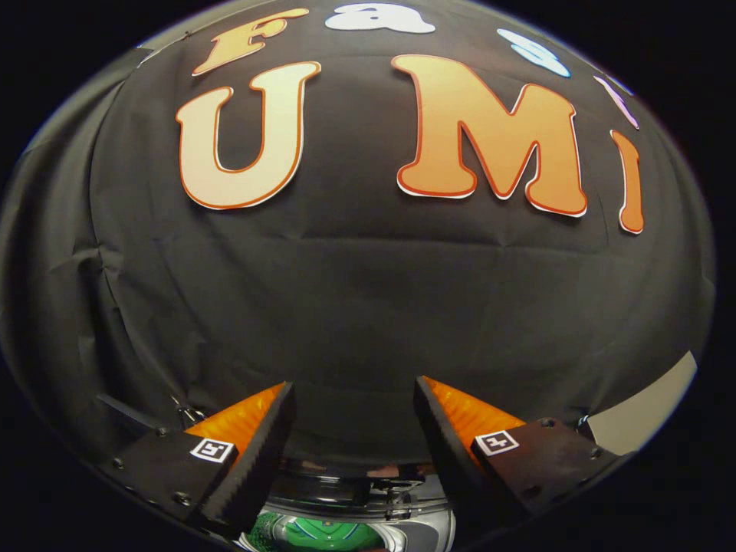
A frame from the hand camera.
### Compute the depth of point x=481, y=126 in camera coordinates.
27.9 centimetres.

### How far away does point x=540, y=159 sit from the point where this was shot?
28.0 centimetres.

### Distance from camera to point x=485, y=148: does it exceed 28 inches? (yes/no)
No.

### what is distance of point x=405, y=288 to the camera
38.3 centimetres.

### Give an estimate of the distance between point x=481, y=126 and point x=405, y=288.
32.5 centimetres.

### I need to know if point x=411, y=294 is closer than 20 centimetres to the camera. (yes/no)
No.

